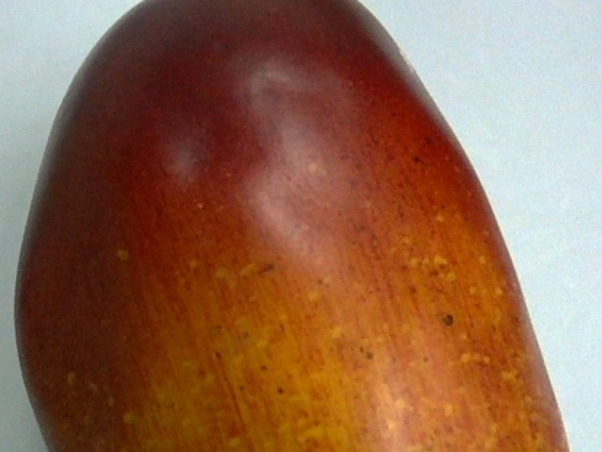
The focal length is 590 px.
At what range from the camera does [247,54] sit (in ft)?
0.221

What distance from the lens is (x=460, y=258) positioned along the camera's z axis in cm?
6.5

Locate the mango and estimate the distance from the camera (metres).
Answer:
(295, 342), 0.057 metres

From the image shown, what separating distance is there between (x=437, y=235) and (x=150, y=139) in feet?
0.107

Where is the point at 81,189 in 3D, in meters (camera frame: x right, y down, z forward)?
(-0.024, -0.004, 0.064)

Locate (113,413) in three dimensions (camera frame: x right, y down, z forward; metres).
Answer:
(-0.018, 0.018, 0.054)

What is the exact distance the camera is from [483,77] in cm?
14.5

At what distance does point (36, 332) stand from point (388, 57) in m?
0.053

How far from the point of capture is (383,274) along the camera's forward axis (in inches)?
2.39

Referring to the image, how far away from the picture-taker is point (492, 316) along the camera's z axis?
0.065 meters

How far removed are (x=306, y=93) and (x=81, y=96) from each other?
2.8 centimetres

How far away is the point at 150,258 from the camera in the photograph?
5.9cm

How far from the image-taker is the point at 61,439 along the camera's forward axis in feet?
0.200

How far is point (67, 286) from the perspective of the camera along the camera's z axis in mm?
63
